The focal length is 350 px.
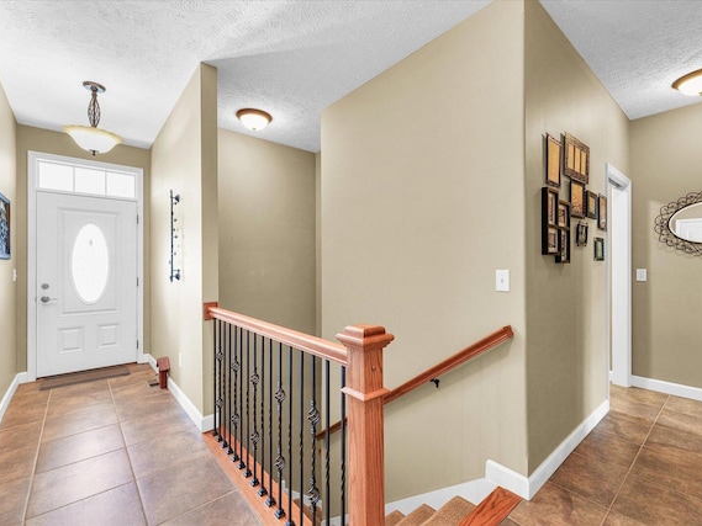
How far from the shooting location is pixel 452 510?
1968mm

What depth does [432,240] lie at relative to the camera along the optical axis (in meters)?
2.37

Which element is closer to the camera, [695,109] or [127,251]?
[695,109]

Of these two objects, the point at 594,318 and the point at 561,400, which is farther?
the point at 594,318

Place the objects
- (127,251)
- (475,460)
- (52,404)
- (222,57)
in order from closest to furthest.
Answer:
(475,460) < (222,57) < (52,404) < (127,251)

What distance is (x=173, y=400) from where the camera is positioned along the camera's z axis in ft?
10.3

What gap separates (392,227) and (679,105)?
9.77ft

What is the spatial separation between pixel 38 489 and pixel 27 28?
2788 millimetres

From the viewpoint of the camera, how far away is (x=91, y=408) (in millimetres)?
3028

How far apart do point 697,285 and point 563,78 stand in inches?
95.9

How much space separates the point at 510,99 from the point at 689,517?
7.62ft

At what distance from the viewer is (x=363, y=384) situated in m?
1.23

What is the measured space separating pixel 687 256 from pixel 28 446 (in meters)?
5.49

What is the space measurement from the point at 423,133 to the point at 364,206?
0.77m

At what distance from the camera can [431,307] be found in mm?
2374

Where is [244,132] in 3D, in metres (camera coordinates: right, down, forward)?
(-1.21, -1.50, 4.07)

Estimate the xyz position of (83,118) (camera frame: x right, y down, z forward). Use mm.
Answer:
(-2766, -1492, 3682)

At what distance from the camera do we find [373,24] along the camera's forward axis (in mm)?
2241

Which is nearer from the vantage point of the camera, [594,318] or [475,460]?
[475,460]

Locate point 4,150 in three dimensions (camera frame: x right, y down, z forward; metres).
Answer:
(-3.03, -0.98, 3.12)

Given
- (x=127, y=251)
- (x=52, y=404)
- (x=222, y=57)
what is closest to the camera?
(x=222, y=57)

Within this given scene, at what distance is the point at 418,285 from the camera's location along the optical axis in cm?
246

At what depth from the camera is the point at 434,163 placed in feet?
7.70
